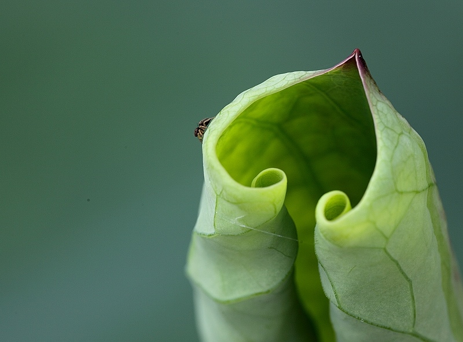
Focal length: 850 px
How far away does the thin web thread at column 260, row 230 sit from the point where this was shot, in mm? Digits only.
215
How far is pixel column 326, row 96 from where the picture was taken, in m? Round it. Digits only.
0.24
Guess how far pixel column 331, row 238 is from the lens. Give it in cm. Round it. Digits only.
19
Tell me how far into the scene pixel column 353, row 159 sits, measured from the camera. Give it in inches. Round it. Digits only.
10
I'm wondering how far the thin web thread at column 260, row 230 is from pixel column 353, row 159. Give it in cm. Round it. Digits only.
6
